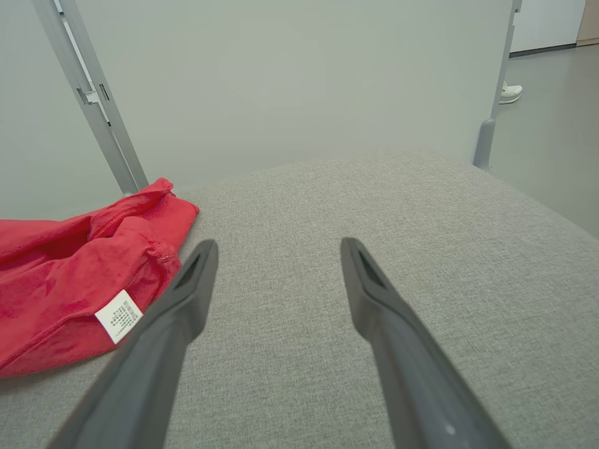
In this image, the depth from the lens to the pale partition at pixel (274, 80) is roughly 72.7 cm.
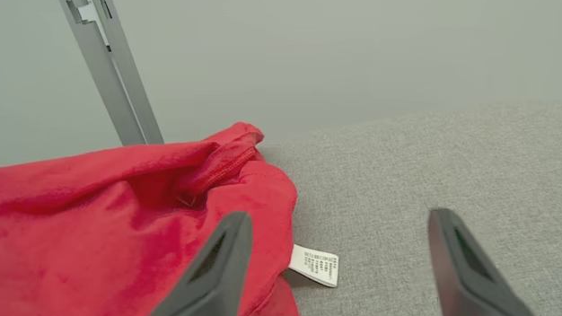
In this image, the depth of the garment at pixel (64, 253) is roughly 25.8 cm.
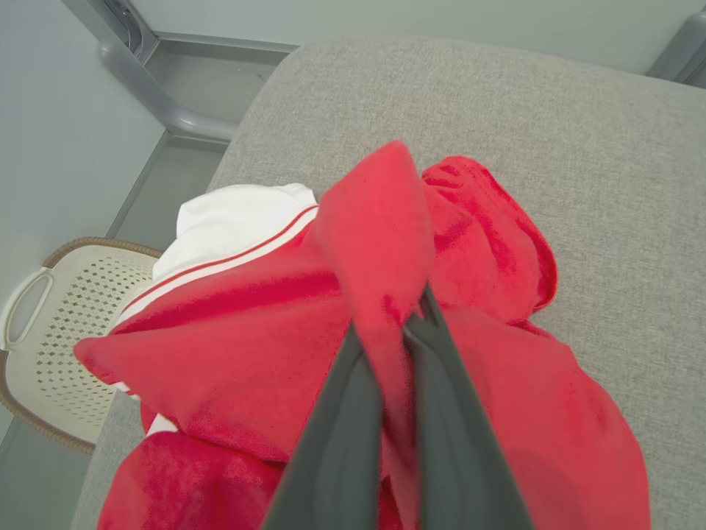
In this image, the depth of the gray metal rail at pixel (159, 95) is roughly 60.9 cm.
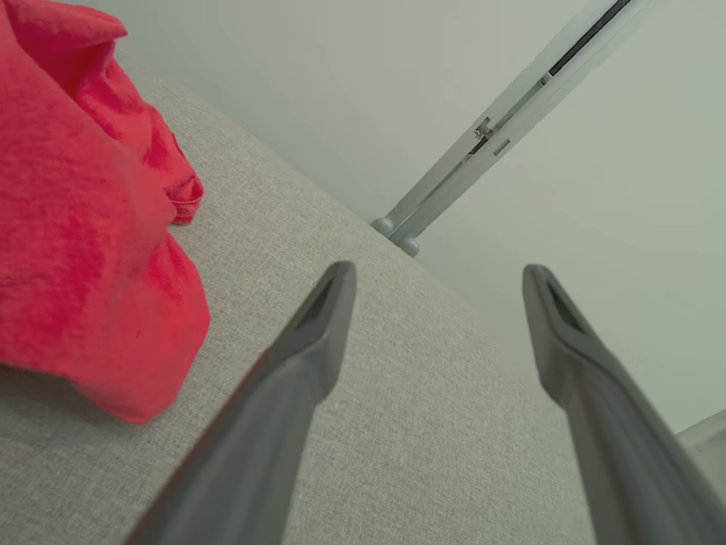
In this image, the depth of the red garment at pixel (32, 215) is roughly 14.8 cm.
